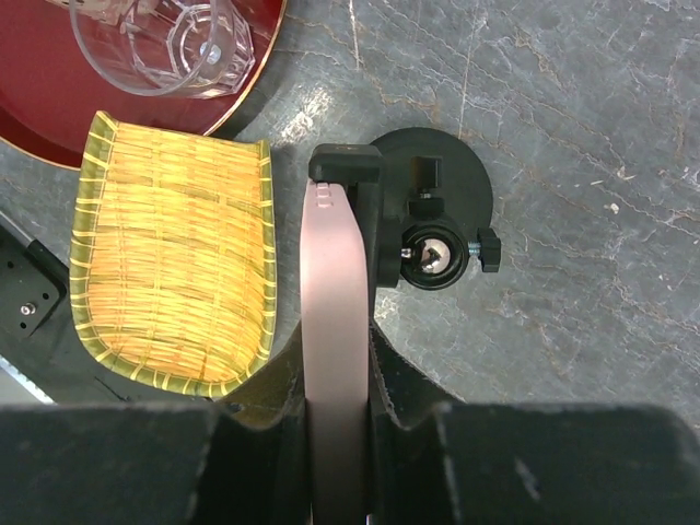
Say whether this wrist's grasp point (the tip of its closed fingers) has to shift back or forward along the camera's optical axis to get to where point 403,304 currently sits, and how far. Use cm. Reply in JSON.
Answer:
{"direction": "forward", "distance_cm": 19.6}

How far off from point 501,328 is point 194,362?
25.5 centimetres

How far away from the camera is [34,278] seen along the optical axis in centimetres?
37.0

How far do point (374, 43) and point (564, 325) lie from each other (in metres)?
0.256

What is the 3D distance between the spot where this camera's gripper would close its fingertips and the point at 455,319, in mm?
214

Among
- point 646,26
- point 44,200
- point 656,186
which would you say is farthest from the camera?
point 44,200

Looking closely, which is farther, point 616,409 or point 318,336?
point 318,336

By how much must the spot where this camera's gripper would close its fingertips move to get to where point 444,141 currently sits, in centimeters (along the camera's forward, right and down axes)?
(15.6, 7.1, -10.8)

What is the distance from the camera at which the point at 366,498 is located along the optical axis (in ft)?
0.284

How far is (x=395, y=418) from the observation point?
0.068 m

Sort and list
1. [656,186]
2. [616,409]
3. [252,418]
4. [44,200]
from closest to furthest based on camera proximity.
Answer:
[616,409] → [252,418] → [656,186] → [44,200]

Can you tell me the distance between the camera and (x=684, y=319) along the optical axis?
0.320m

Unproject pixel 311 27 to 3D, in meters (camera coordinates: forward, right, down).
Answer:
(0.305, -0.026, -0.169)

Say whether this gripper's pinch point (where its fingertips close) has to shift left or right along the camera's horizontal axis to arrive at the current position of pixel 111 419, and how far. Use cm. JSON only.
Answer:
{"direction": "left", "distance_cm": 1.7}

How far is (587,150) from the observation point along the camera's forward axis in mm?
301

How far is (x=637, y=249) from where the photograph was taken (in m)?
0.313

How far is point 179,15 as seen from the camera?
303 millimetres

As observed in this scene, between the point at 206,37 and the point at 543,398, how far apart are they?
0.383 meters

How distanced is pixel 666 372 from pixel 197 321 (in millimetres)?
380

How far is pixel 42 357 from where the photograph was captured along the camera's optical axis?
39.8cm

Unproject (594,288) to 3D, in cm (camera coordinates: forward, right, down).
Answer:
(32.3, 18.7, 1.9)

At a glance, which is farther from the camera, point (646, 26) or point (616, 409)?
point (646, 26)

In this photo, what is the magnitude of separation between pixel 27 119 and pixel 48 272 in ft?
0.422

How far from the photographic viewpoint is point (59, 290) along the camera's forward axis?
37.2 centimetres

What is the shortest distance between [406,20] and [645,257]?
24.5 centimetres

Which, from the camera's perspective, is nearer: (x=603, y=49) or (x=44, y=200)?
(x=603, y=49)

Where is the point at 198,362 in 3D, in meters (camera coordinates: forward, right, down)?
(0.360, -0.126, 0.084)
